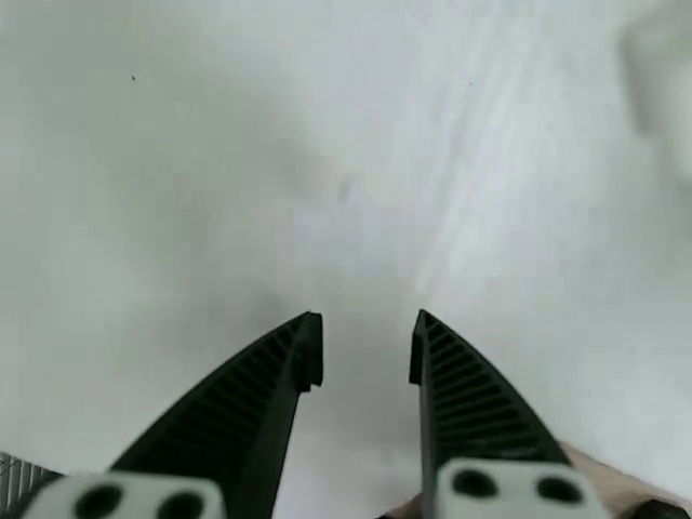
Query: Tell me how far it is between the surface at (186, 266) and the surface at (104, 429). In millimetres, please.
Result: about 87 millimetres
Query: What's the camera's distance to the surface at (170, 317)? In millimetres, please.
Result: about 195 millimetres
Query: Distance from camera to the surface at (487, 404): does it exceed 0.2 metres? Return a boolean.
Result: false
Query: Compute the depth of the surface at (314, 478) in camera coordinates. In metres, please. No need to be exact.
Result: about 0.20 metres
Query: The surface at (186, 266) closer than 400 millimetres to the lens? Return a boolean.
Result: true
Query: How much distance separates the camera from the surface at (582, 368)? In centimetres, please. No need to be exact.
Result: about 18 centimetres
